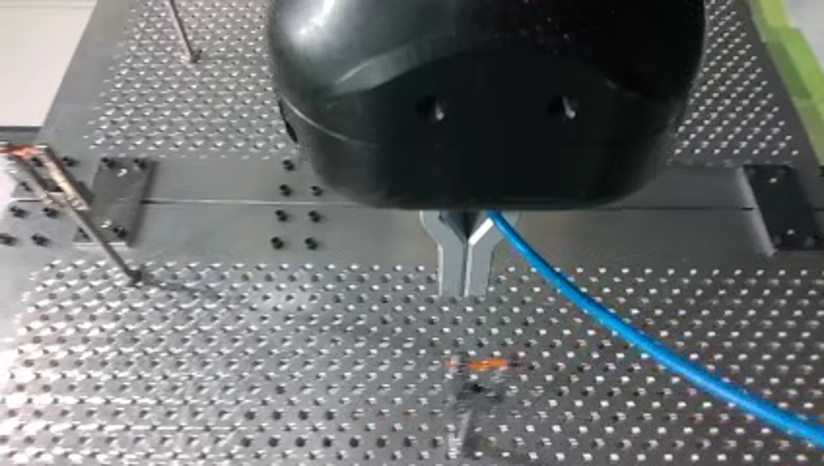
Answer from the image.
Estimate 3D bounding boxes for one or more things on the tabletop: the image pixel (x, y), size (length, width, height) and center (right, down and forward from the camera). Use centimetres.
1. metal rod stand: [477, 385]; [7.9, 4.6, 6.8]; [5.0, 11.6, 42.6] cm

